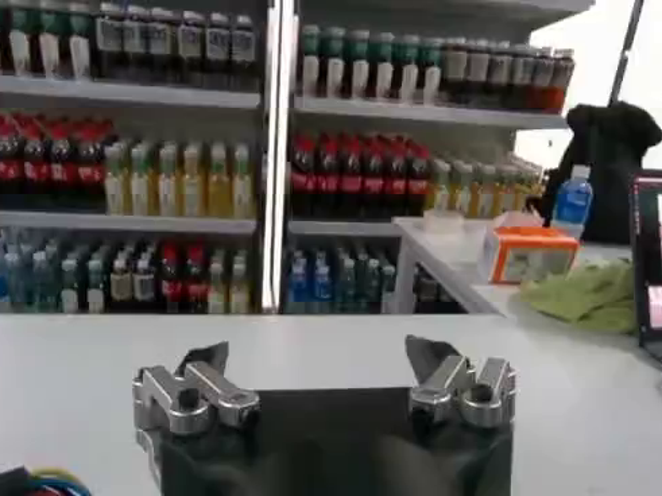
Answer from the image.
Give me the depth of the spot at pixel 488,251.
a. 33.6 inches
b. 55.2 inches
a. 33.6 inches
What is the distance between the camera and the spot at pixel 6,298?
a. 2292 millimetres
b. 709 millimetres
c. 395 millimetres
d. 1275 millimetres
d. 1275 millimetres
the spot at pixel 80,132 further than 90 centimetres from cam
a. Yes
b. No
a. Yes
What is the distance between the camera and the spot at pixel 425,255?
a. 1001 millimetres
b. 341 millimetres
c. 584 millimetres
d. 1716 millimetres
a. 1001 millimetres
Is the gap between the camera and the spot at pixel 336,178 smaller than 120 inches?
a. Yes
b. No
a. Yes
